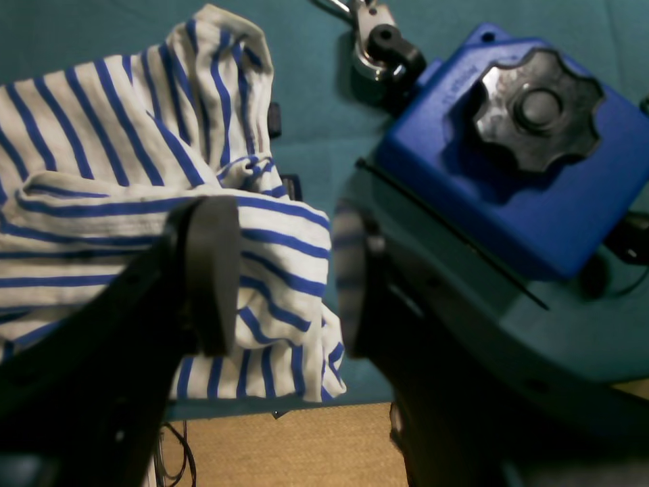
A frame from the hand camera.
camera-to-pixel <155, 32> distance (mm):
227
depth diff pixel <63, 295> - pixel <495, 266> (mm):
-49
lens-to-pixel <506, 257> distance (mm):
224
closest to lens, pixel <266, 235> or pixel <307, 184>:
pixel <266, 235>
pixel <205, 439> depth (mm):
920
